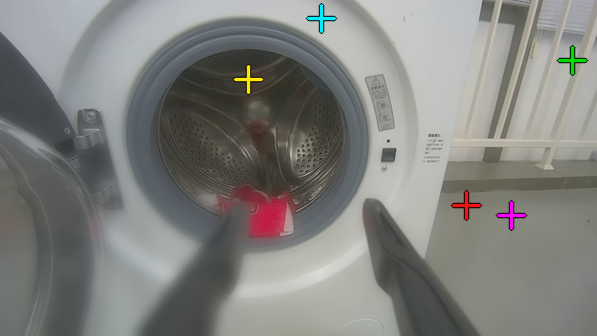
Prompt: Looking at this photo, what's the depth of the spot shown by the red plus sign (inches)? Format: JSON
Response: {"result_in": 50}

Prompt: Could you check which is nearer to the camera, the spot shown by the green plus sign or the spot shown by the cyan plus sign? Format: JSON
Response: {"result": "spot shown by the cyan plus sign"}

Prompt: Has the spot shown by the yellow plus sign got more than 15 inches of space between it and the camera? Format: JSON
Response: {"result": true}

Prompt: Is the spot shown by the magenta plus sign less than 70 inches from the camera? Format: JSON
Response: {"result": true}

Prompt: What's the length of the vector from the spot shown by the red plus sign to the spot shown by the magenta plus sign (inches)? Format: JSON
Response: {"result_in": 7}

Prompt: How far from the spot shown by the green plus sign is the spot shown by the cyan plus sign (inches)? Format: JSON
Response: {"result_in": 75}

